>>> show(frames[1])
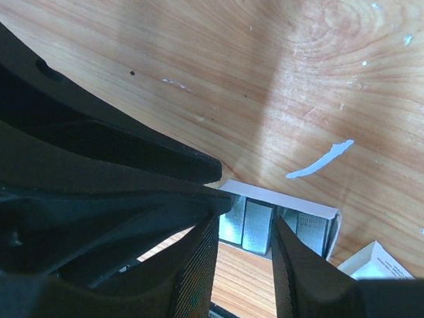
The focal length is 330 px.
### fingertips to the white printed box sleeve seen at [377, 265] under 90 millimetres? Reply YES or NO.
YES

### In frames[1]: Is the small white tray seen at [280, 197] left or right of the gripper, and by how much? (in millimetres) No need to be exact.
right by 17 millimetres

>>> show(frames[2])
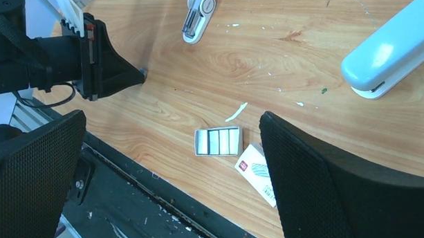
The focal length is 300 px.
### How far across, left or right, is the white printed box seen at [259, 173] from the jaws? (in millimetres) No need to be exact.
right by 79 millimetres

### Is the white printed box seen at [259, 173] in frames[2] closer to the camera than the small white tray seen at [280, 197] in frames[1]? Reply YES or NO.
NO

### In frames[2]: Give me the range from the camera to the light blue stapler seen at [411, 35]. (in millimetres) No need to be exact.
203 millimetres

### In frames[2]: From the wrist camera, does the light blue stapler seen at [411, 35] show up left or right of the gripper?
right

